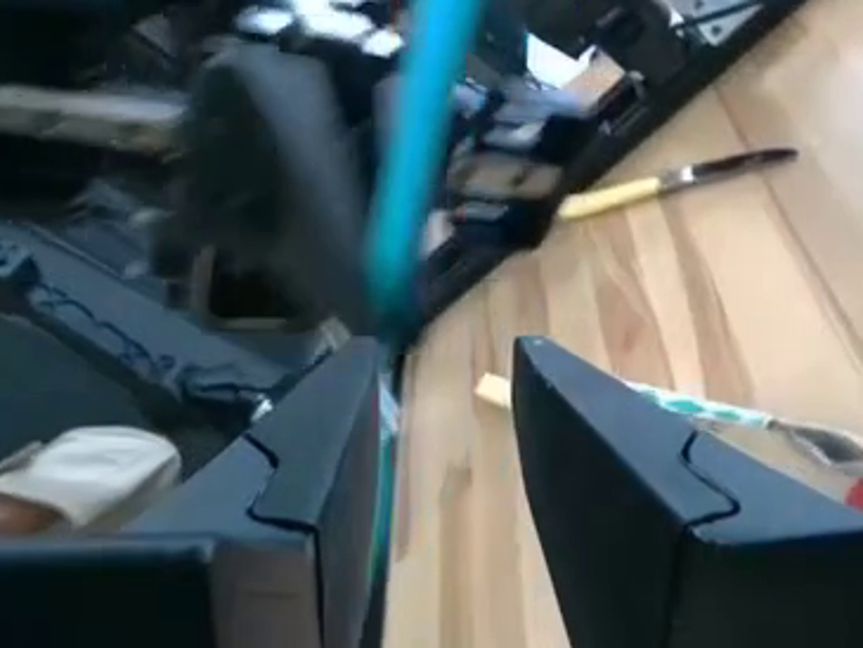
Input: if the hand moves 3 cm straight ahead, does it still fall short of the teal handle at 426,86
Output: yes
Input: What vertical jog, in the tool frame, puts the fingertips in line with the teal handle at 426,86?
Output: up: 3.1 cm
